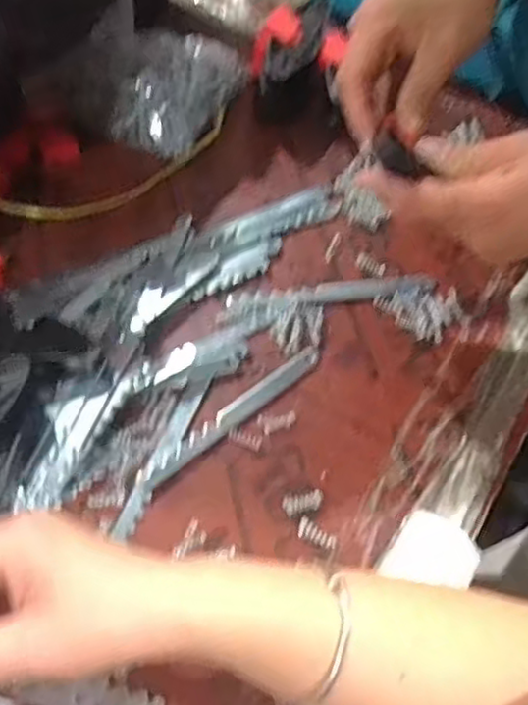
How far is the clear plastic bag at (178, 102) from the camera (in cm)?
59.2
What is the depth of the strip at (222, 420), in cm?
44.8
